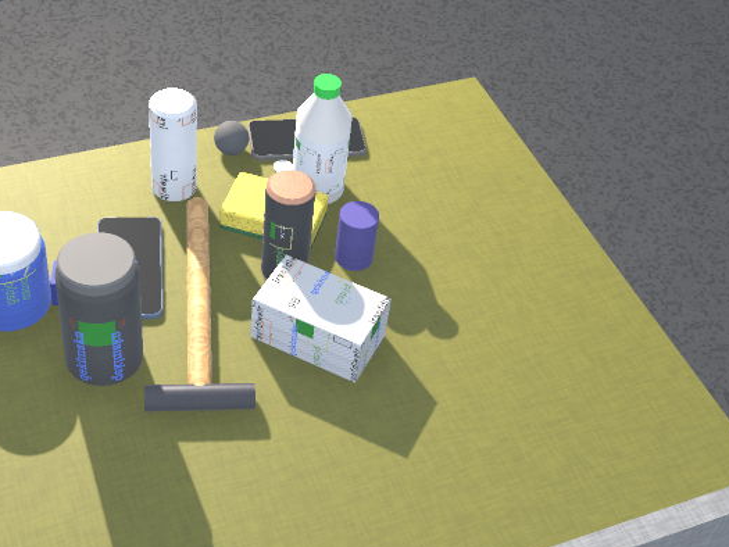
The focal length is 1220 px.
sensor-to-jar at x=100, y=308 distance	115 centimeters
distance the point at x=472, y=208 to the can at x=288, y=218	29 centimeters
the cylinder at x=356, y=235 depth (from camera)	135 centimeters
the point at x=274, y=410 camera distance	124 centimeters
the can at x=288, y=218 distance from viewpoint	128 centimeters
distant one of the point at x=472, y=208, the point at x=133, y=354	the point at x=472, y=208
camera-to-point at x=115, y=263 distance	115 centimeters
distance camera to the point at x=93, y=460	118 centimeters
